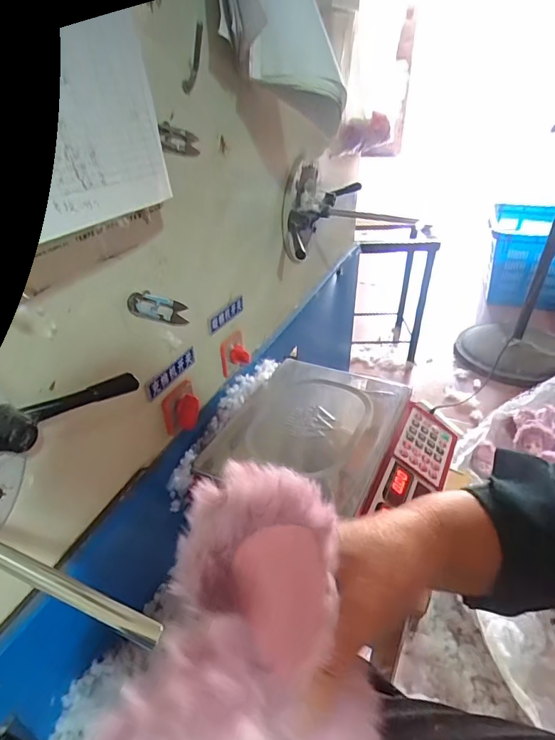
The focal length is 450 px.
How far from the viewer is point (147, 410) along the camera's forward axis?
568 millimetres

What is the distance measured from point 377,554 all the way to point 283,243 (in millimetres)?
699

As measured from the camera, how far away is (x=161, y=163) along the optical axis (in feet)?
1.382

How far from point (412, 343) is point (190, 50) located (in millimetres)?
1443

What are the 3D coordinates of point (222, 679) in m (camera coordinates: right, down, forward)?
(-0.015, 0.082, 0.121)

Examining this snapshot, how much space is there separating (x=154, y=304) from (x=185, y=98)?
0.229 metres

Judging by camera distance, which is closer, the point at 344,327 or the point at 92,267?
the point at 92,267

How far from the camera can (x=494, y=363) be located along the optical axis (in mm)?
1666

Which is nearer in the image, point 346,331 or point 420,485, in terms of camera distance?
point 420,485

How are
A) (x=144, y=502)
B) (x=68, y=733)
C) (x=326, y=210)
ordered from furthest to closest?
(x=326, y=210) > (x=144, y=502) > (x=68, y=733)

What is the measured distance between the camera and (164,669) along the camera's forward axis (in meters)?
0.121

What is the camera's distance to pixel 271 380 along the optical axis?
2.528ft

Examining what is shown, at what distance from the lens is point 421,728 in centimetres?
35.1

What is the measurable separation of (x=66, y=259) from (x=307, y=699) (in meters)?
0.380

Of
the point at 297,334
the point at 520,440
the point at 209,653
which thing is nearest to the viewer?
the point at 209,653

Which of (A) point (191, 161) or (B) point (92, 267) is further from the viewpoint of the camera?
(A) point (191, 161)

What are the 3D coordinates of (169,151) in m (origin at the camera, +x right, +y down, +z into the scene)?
(-0.117, -0.238, 0.493)

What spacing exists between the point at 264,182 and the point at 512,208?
1873 mm

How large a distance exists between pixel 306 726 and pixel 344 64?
1035 mm

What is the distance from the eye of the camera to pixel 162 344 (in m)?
0.566

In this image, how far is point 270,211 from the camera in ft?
2.531

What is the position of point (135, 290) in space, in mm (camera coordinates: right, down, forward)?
(-157, -88, 502)

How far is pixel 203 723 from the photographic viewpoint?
0.370 ft
